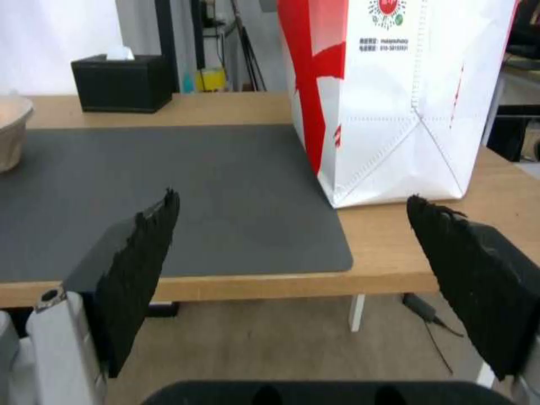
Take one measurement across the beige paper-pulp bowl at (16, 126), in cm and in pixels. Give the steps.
True span ≈ 13.1 cm
Edge pixels: (16, 94), (16, 165)
Apparent span = 165 − 94 = 71 px
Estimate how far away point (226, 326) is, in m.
1.254
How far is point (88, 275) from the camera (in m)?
0.075
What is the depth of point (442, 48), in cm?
32.2
